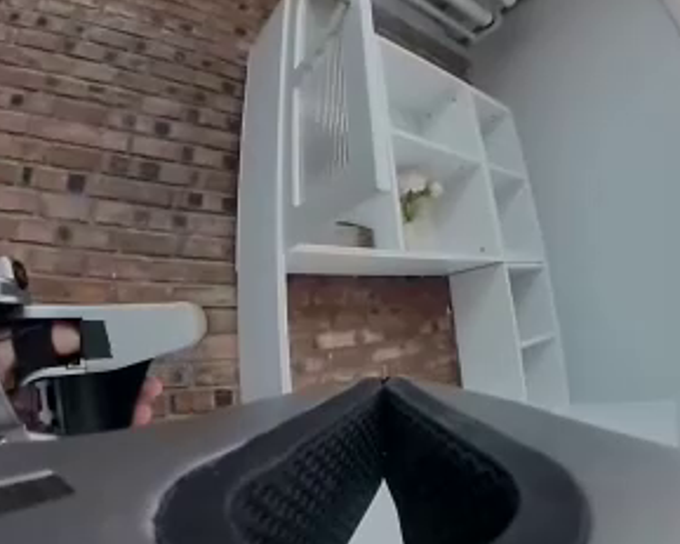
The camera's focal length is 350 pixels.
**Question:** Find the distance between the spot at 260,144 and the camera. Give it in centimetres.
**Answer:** 73.3 cm

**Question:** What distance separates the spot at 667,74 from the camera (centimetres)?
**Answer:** 90.1 cm

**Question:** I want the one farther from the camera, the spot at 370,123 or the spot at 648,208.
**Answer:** the spot at 648,208

